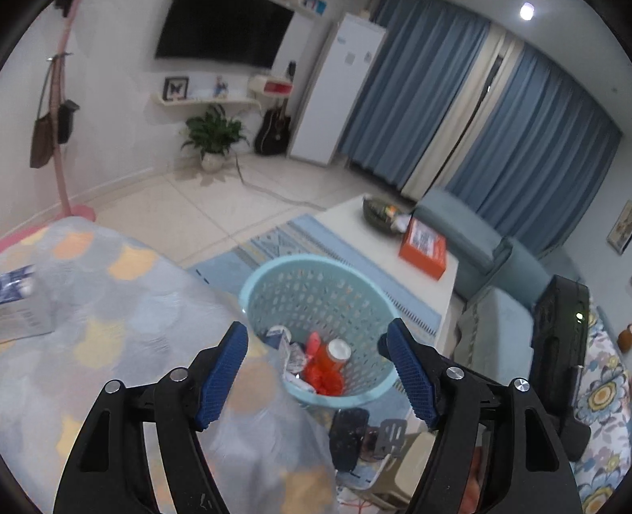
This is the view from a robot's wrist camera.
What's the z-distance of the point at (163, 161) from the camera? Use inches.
Around 59.1 inches.

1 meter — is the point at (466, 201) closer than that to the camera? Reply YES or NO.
NO

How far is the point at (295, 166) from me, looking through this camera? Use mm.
Depth: 2360 millimeters.

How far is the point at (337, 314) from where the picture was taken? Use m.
Maybe 0.494 meters.

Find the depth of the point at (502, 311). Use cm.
Around 101.0 centimeters.

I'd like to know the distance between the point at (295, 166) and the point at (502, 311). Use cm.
~215.1 centimeters

